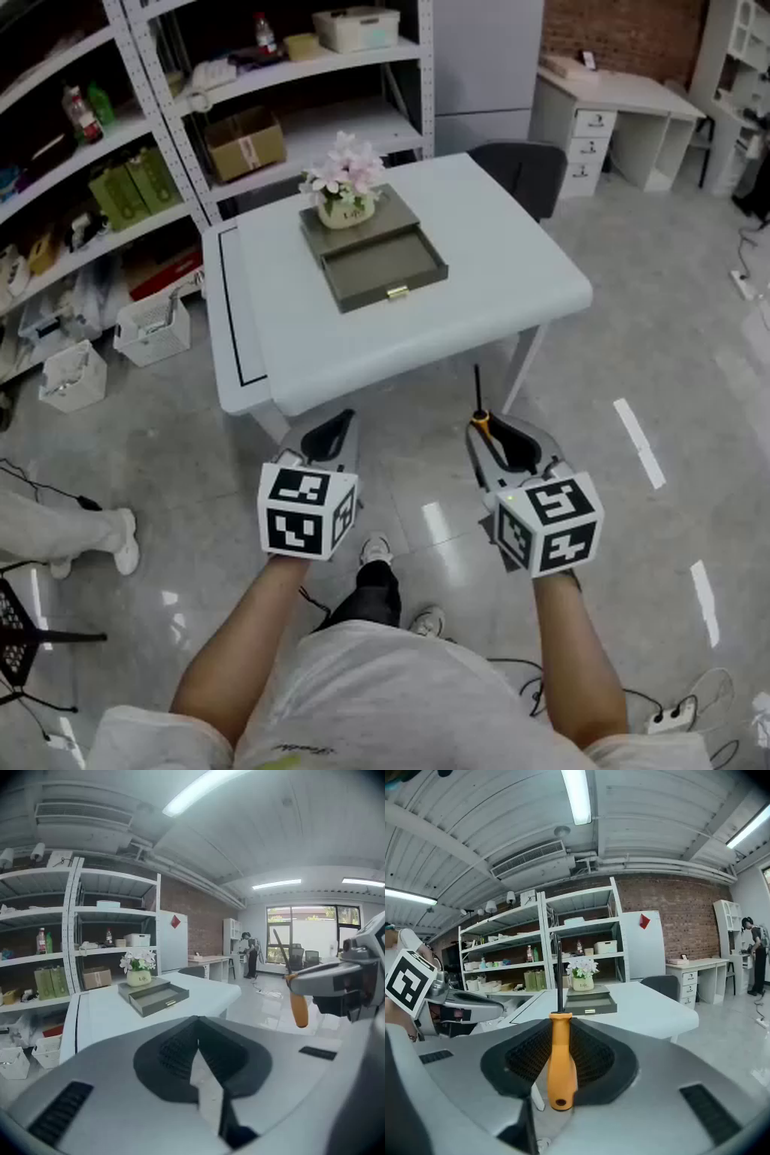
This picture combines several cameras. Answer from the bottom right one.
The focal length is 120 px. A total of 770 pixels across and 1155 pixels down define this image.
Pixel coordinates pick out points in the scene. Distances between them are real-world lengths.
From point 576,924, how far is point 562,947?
2.435ft

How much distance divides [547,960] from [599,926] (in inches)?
35.98

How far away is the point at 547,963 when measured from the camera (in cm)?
147.2

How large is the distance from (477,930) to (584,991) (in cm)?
247.3

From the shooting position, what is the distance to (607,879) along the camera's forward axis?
1.96m

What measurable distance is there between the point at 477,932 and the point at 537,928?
4.579 feet

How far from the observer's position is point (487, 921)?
5.016 feet

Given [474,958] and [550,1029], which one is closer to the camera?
[550,1029]

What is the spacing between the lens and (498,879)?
1.50 m

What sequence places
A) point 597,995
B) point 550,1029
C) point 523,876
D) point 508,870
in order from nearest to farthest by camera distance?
point 550,1029
point 597,995
point 508,870
point 523,876

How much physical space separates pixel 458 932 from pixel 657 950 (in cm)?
489.7

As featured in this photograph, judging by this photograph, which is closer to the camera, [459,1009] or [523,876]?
[459,1009]

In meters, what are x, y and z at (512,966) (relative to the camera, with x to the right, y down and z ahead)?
(-0.946, 0.052, 1.537)

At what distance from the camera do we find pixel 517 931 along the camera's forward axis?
2131mm

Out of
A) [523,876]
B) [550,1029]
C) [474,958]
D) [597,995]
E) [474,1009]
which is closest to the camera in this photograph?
[550,1029]

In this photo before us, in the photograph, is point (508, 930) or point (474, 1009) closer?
point (474, 1009)

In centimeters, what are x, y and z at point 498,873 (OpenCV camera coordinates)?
(-129.6, -154.8, 142.3)

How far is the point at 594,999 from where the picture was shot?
2.099ft

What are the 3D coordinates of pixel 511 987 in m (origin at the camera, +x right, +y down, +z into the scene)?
(-1.105, 0.445, 1.755)

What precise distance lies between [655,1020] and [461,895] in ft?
12.36

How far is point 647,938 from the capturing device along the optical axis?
138.5 cm

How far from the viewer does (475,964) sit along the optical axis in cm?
166.1

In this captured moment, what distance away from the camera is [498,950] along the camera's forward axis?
2228 millimetres
